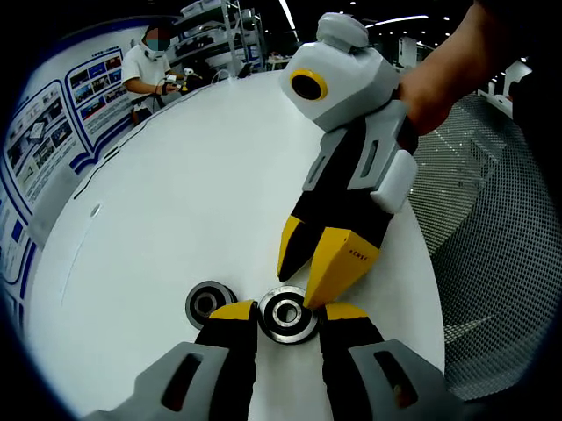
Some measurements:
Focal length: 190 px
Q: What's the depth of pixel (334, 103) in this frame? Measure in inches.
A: 4.3 in.
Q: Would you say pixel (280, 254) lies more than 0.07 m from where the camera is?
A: Yes
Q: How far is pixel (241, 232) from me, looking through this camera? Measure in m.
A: Roughly 0.184 m from the viewpoint.
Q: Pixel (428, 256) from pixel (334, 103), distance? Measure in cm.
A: Approximately 15.9 cm.
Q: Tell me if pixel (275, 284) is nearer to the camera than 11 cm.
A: No
